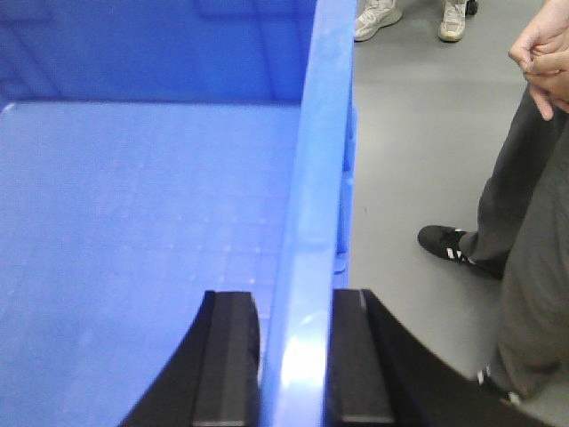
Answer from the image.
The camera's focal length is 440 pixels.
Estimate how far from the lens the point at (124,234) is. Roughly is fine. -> about 31 cm
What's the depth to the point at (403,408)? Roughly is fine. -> about 7 cm
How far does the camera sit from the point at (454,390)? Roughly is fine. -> about 7 cm
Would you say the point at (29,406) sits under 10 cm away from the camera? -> no
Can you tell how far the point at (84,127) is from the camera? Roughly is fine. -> about 36 cm
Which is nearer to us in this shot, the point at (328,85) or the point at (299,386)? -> the point at (299,386)
